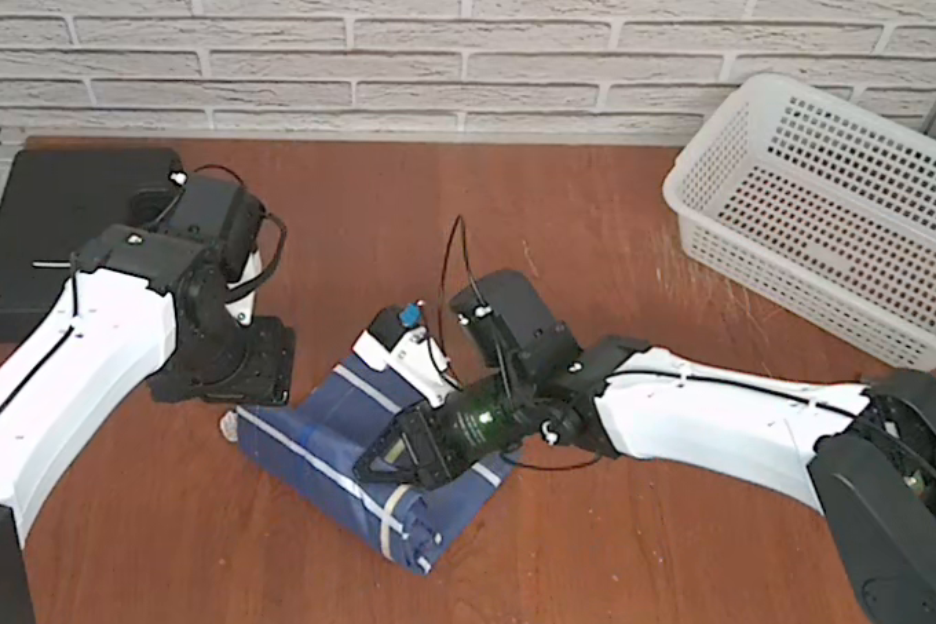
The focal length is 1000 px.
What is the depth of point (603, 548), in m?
0.910
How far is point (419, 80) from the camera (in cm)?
120.5
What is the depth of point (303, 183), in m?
1.201
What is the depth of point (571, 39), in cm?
116.0
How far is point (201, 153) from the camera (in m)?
1.223
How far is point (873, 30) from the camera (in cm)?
115.1
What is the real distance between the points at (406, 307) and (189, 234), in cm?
20.7
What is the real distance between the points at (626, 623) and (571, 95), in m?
0.621
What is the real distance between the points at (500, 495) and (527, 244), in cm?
30.8
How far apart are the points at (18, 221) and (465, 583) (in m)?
0.602
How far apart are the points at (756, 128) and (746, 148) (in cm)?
2.5
